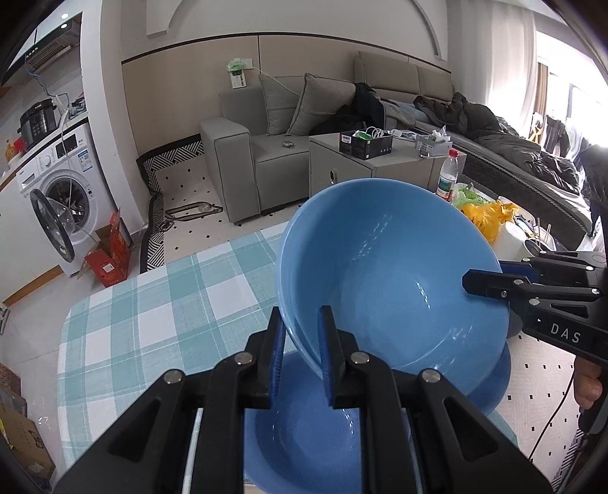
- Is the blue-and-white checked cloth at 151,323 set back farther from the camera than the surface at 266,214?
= No
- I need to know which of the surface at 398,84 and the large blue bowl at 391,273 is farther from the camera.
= surface at 398,84
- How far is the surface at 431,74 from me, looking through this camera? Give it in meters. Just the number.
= 1.8
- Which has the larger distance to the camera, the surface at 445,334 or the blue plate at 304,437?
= blue plate at 304,437
